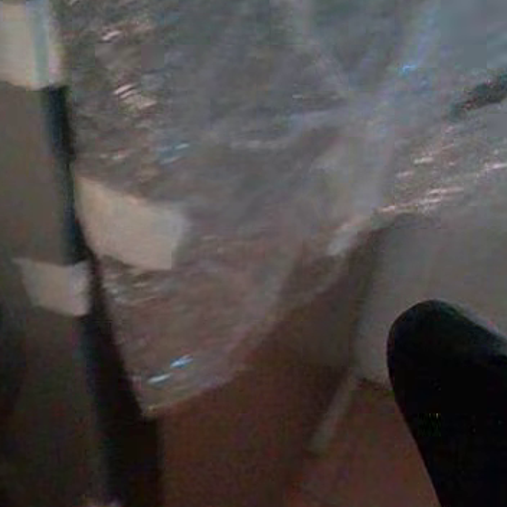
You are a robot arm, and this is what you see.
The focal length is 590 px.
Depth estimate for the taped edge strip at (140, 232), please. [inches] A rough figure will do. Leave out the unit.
11

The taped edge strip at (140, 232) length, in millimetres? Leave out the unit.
53

